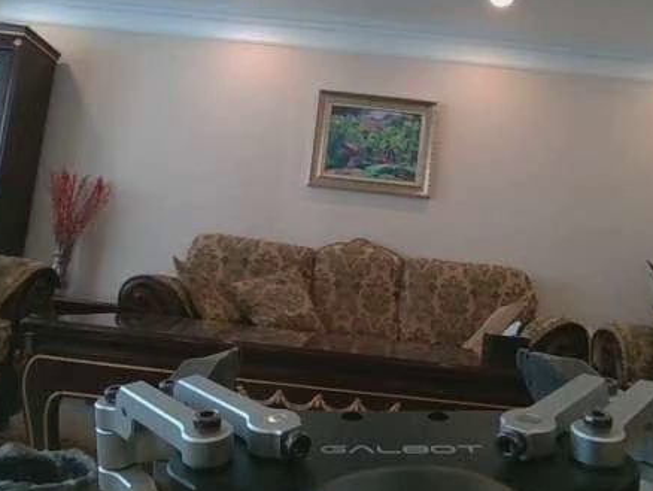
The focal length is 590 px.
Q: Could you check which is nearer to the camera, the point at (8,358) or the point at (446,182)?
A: The point at (8,358).
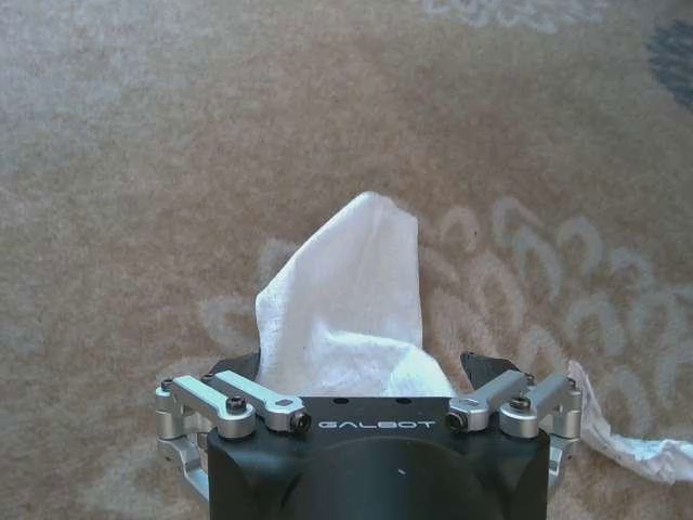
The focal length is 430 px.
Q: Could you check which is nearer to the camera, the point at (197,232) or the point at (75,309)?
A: The point at (75,309).
